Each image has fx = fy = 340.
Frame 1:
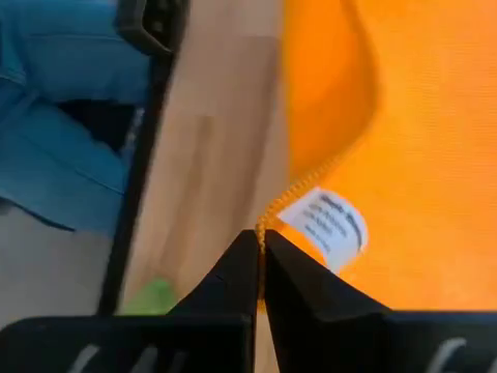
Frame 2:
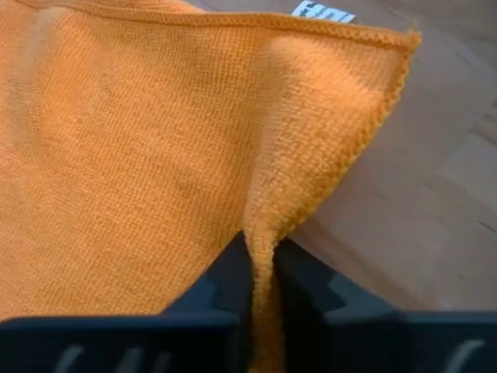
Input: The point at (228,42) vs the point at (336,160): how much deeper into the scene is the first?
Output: 2.9 cm
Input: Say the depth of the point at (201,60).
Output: 13.0 cm
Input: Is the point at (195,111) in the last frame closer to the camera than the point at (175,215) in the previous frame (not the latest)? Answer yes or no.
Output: yes
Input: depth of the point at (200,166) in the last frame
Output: 12.0 cm
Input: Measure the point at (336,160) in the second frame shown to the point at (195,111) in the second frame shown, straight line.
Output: 5.8 cm
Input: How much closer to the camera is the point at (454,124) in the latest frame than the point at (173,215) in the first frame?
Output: 15.5 cm
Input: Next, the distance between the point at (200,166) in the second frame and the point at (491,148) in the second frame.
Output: 9.0 cm
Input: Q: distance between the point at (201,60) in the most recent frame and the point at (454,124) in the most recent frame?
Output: 9.0 cm
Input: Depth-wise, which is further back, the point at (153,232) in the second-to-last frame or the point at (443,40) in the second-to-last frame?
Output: the point at (153,232) in the second-to-last frame
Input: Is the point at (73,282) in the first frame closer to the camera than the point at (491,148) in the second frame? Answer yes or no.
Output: no
